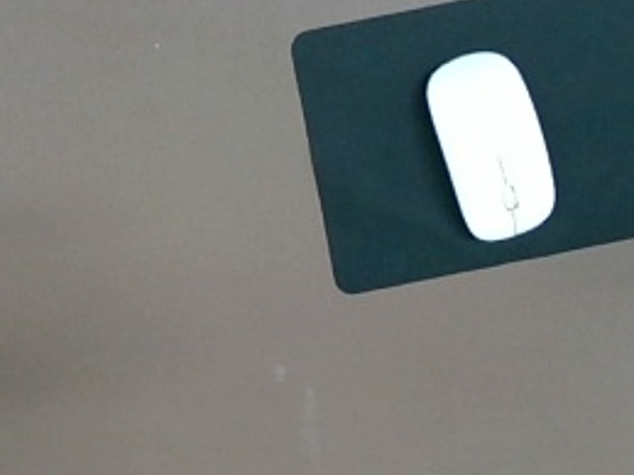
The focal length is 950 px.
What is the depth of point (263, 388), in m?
0.585
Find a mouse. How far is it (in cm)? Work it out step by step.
Pixel: (481, 101)
Edge pixels: (465, 54), (521, 234)
Apparent size = √((521 − 465)² + (234 − 54)²) = 189 px
Real size ≈ 11.3 cm
Distance = focal length × real size / apparent size = 950 × 11.3 / 189 = 56.8 cm
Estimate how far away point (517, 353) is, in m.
0.585
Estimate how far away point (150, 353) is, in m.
0.581
